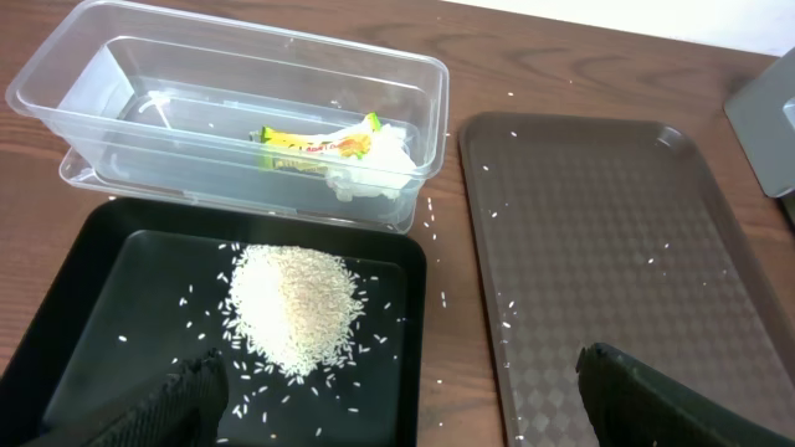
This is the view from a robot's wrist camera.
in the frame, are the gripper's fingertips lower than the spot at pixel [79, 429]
No.
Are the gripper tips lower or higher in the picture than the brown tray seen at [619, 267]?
Lower.
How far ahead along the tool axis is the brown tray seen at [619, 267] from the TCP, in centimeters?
Roughly 27.2 centimeters.
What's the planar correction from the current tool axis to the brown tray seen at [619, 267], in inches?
Right: 8.6 inches / down: 5.7 inches.
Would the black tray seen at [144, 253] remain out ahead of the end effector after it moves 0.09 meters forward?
Yes.
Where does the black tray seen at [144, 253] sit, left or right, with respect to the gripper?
Left.
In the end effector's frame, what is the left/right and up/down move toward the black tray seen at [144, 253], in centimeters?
Left: 21.9 centimeters / down: 10.1 centimeters.
